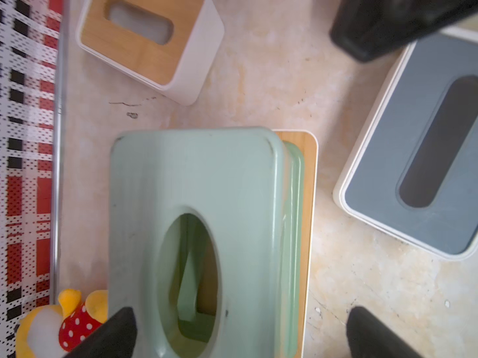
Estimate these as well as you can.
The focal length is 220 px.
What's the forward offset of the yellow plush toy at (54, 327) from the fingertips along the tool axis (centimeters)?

15.1 cm

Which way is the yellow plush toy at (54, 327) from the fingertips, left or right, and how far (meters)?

left by 0.282 m

